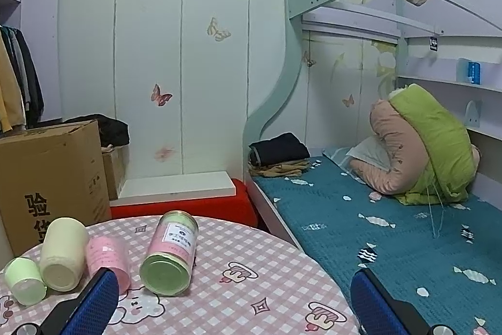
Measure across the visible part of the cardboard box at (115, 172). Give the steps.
Physical size ≈ 25.6 cm
Endpoints: (114, 147), (117, 196)
Apparent size = √((117 - 114)² + (196 - 147)²) = 49 px
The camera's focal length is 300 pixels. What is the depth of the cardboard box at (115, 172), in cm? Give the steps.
Distance = focal length · physical size / apparent size = 300 · 25.6 / 49 = 156.7 cm
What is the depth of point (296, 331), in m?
0.317
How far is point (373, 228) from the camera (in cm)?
109.2
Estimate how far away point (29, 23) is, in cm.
123.2
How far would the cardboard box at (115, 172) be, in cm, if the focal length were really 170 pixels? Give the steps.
Distance = focal length · physical size / apparent size = 170 · 25.6 / 49 = 88.8 cm
